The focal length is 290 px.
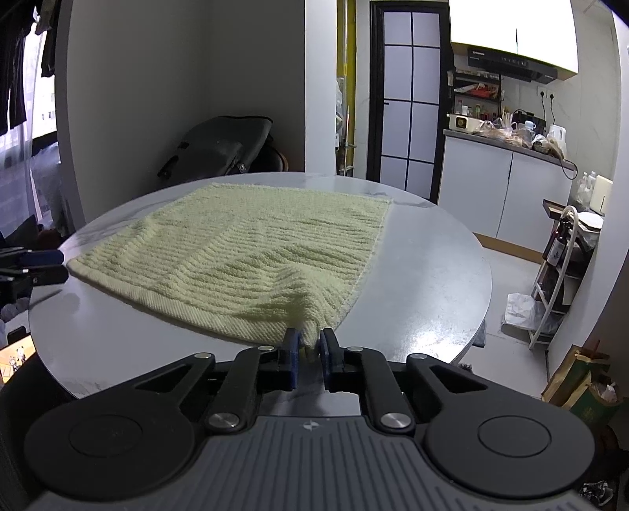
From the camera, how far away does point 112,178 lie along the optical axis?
2.655ft

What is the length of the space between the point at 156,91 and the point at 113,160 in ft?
1.007

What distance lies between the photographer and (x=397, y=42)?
1922 mm

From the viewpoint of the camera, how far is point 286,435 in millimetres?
53

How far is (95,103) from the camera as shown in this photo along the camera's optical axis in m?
0.646

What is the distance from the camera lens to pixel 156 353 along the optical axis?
16.3 centimetres

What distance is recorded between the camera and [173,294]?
0.700 ft

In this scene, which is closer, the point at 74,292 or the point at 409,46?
the point at 74,292

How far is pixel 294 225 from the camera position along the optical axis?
338mm

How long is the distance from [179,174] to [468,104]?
2.148m

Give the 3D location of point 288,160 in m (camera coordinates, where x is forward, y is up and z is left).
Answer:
(0.998, 0.378, 0.083)

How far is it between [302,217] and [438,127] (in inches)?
93.43

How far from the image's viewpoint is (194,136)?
921 millimetres

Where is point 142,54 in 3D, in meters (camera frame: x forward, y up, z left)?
(0.703, 0.761, 0.608)

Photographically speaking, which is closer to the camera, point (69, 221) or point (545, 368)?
point (545, 368)

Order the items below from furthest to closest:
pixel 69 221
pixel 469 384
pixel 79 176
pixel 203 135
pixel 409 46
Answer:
pixel 409 46 > pixel 69 221 > pixel 203 135 > pixel 79 176 > pixel 469 384

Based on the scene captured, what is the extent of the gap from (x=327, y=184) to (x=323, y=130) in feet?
2.087

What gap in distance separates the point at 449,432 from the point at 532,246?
7.409ft

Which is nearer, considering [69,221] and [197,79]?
[197,79]

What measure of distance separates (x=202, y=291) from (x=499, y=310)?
152.6 centimetres

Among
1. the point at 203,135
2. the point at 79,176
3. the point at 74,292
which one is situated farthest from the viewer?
the point at 203,135

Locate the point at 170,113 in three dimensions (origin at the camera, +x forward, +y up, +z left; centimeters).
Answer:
(92.0, 58.7, 54.4)

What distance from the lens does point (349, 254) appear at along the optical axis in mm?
281
